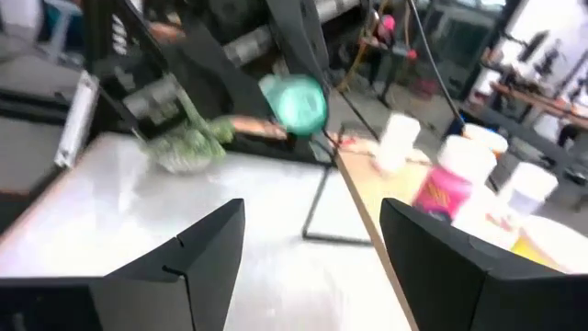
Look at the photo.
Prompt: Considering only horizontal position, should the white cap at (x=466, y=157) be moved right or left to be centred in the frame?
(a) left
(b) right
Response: a

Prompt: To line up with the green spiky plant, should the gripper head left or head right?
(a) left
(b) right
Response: a

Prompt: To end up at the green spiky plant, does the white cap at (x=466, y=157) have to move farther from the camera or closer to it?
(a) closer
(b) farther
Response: b

